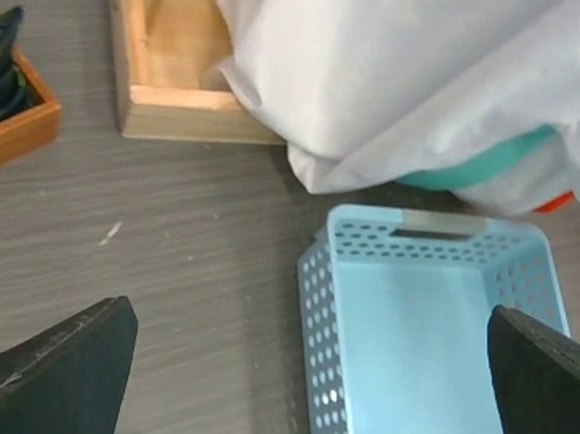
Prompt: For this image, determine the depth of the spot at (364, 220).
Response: About 46.6 cm from the camera.

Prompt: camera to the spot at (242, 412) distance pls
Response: Close to 45.8 cm.

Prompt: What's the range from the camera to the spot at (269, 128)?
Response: Approximately 50.2 cm.

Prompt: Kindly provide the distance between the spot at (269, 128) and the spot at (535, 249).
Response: Around 24.7 cm.

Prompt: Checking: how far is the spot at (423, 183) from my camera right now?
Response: Maybe 52.6 cm.

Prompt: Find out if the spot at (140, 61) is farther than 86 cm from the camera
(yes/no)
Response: No

